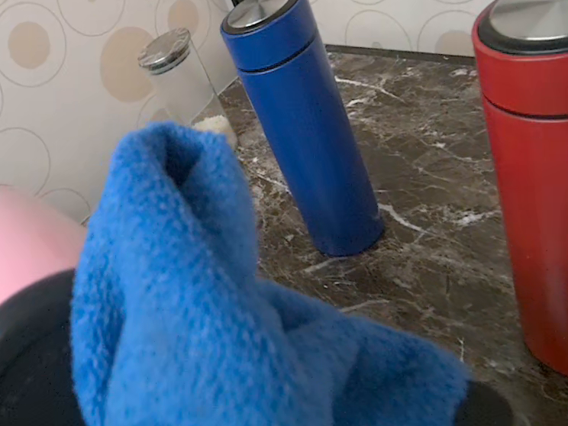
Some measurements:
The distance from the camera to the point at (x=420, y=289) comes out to 44.6 centimeters.
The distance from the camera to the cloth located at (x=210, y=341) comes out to 7.5 centimeters.
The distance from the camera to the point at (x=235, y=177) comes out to 9.9 centimeters.
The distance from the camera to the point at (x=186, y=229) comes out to 8.4 centimeters.
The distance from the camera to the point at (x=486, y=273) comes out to 44.0 centimeters.
